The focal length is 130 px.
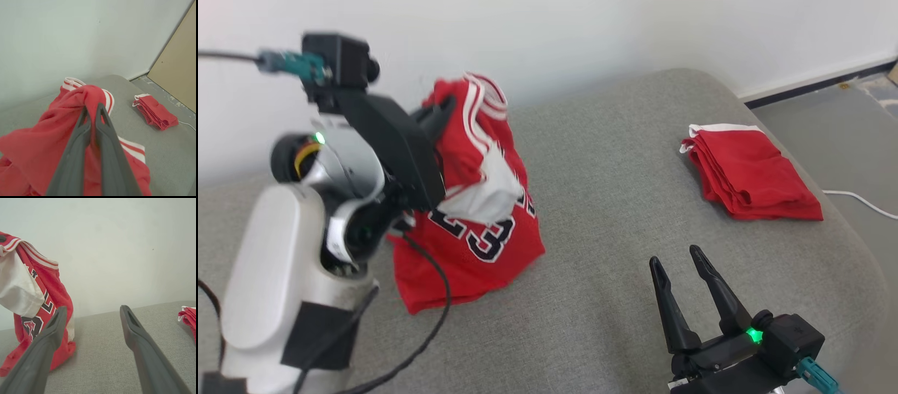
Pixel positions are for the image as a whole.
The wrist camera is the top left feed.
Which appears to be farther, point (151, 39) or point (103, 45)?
point (151, 39)

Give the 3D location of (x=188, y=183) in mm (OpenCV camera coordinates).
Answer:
(278, 263, 391)

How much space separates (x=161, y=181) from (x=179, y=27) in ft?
3.773

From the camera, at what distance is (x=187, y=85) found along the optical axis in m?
1.150

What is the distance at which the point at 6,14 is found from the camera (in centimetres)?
33.0

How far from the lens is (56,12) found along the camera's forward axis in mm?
415

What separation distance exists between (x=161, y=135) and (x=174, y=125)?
0.295 feet

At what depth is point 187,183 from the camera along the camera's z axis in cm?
38.9

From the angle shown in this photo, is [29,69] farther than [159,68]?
No

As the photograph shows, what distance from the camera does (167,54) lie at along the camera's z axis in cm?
118.3

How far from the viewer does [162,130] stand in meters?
0.484

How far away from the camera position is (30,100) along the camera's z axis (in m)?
0.566

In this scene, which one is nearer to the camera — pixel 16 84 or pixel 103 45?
pixel 16 84

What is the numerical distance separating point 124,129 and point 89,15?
17.29 inches

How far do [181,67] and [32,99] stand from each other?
1.177 m

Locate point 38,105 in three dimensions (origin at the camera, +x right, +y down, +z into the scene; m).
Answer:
(-0.196, 0.024, 0.424)

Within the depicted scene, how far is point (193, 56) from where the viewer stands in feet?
3.461
